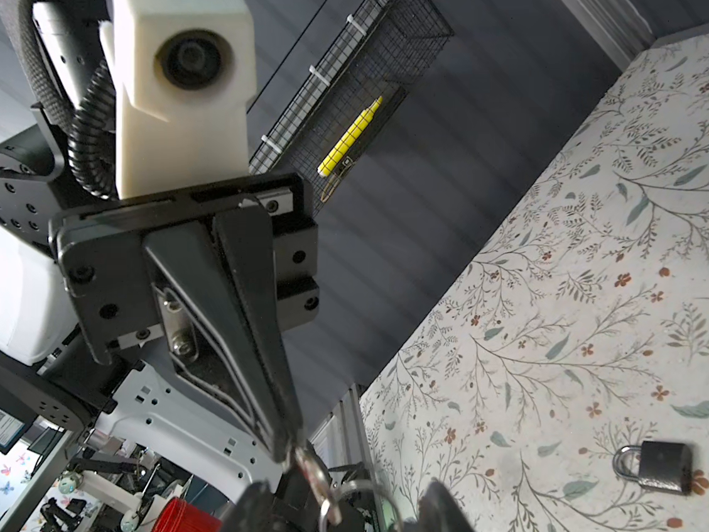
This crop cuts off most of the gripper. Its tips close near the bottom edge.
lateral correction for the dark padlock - Right.
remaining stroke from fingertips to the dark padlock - 139 mm.
